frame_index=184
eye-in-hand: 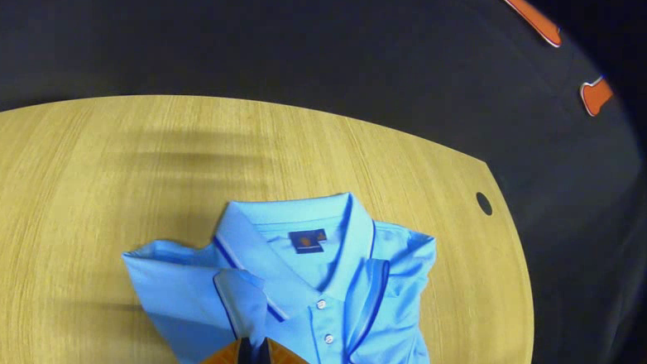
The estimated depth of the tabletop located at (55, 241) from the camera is 0.147 metres.
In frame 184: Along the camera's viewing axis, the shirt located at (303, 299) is 0.214 metres out.
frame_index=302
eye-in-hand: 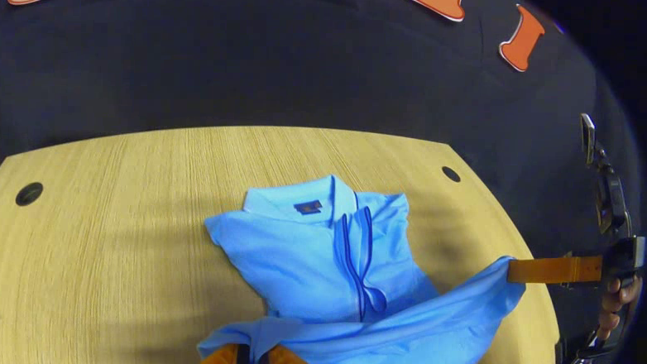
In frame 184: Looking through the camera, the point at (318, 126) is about 0.400 metres away.
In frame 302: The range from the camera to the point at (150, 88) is 0.356 metres.
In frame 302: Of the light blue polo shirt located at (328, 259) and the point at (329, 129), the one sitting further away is the point at (329, 129).
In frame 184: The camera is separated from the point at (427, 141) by 0.515 metres.
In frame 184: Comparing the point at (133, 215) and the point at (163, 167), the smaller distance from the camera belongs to the point at (133, 215).
